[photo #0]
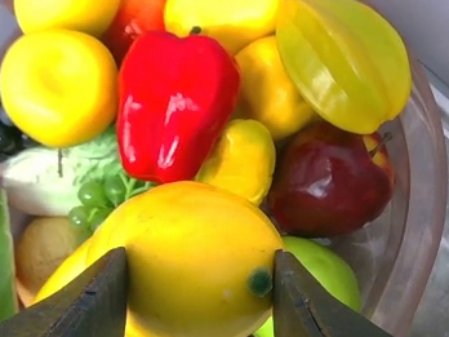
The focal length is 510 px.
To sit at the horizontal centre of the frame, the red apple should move left.
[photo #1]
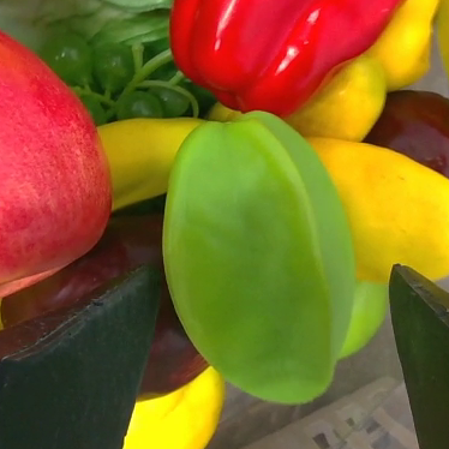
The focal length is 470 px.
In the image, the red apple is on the left.
